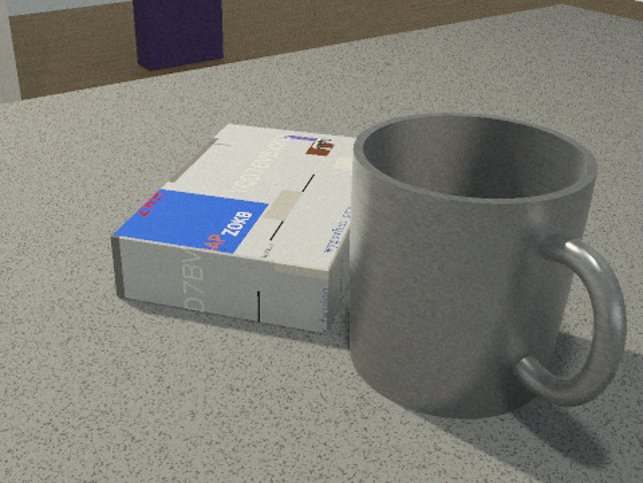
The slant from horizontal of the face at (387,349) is 87 degrees.
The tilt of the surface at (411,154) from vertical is 1 degree.
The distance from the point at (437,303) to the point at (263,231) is 11 cm.
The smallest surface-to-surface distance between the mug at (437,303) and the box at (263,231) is 1 cm.
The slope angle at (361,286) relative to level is 88 degrees.
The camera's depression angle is 28 degrees.
